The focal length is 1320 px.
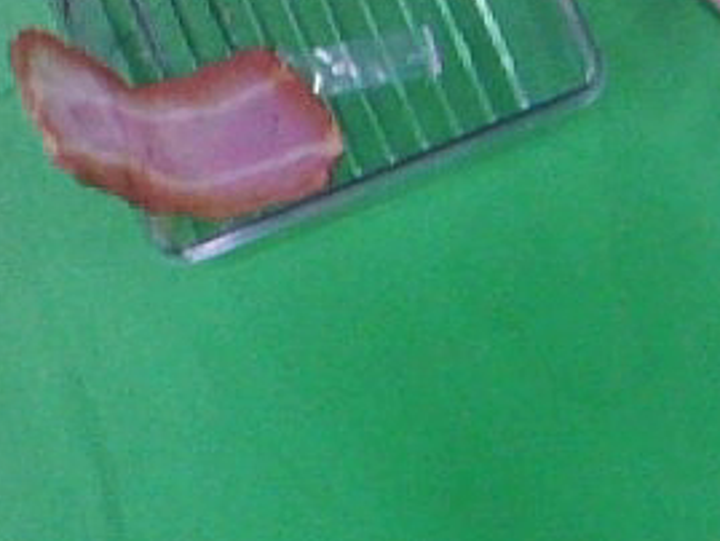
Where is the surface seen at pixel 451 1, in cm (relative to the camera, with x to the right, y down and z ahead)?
(2.8, -8.3, 41.4)

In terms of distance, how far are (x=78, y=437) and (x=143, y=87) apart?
0.108m

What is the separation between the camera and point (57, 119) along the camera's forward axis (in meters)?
0.322

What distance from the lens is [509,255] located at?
15.82 inches

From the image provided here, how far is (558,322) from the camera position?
39.7 centimetres

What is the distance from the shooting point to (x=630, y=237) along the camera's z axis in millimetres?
400

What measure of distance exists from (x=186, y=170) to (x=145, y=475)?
0.303 feet

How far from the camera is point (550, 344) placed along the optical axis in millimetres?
397

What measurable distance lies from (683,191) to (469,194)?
0.215 feet

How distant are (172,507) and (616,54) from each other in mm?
194

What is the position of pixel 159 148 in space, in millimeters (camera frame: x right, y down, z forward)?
(-58, -35, 394)

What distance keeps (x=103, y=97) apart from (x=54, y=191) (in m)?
0.070

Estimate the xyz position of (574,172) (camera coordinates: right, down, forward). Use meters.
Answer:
(0.066, -0.030, 0.404)

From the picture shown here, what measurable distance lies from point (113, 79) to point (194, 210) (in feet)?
0.150

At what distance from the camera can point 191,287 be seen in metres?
0.408

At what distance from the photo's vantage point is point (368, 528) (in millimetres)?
392

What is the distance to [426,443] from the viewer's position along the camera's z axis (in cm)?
39.5

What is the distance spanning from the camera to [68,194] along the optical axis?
1.363 feet
